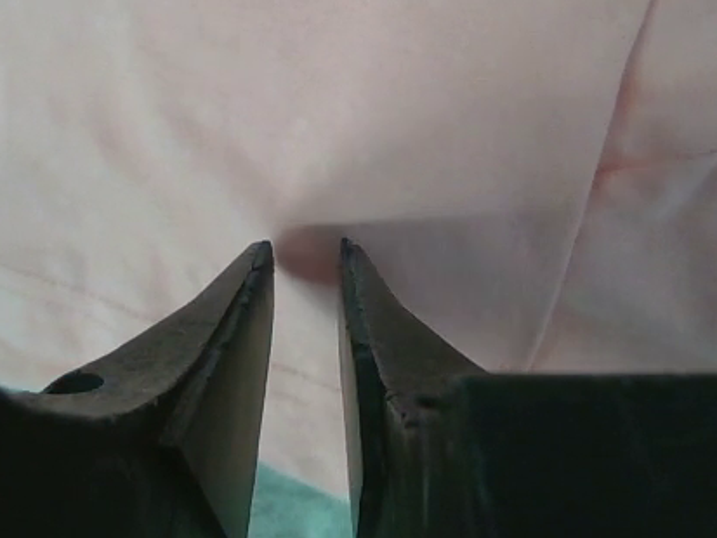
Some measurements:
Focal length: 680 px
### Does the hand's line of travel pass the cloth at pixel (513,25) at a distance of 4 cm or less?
nope

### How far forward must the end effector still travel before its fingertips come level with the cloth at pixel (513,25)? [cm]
2.6 cm

